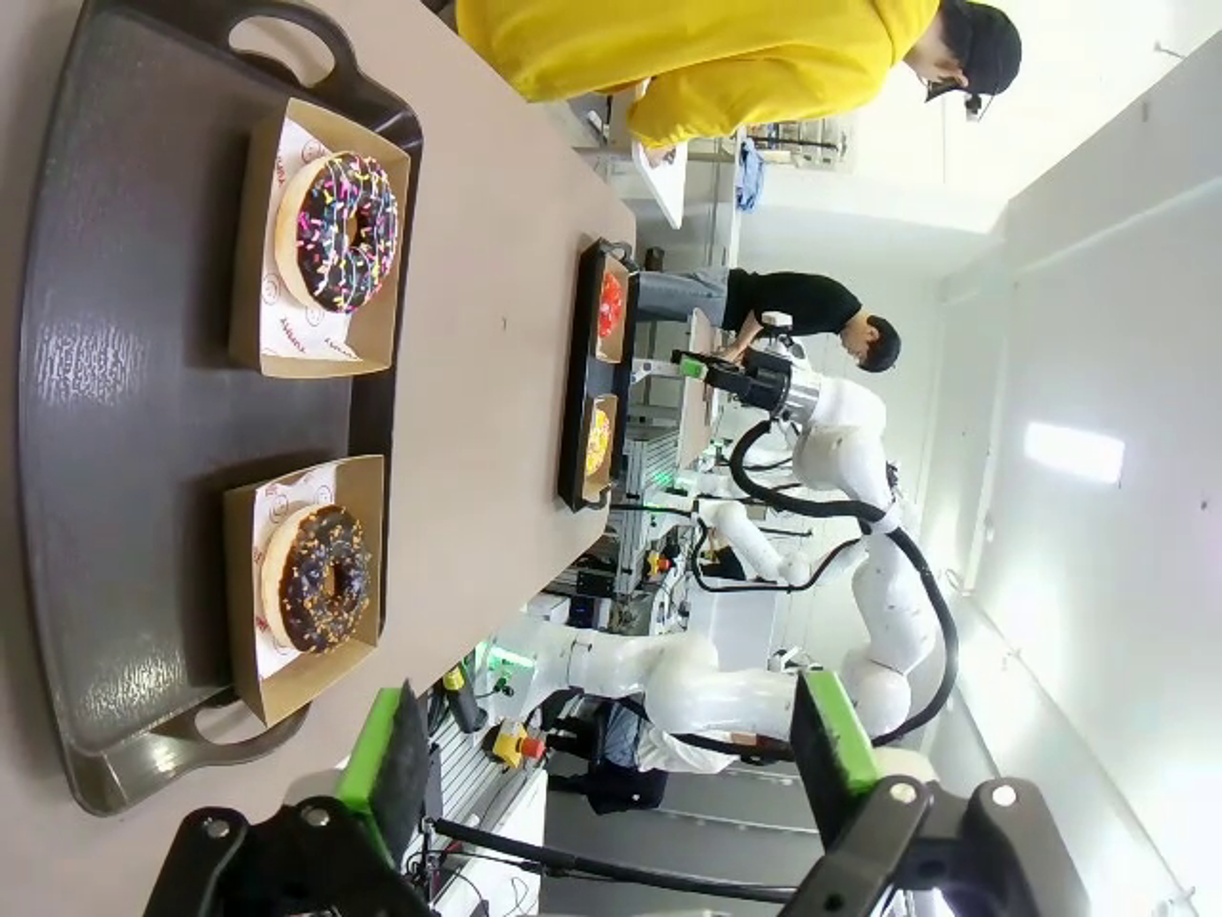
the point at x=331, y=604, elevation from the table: 3.7 centimeters
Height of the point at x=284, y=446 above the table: 0.0 centimeters
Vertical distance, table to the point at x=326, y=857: 22.8 centimeters
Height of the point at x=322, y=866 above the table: 22.8 centimeters
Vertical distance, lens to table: 27.8 centimeters
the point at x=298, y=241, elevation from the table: 3.2 centimeters
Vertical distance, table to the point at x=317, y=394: 0.0 centimeters
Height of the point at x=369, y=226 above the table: 4.0 centimeters
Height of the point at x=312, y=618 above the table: 3.8 centimeters
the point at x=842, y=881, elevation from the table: 29.9 centimeters
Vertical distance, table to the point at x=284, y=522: 2.1 centimeters
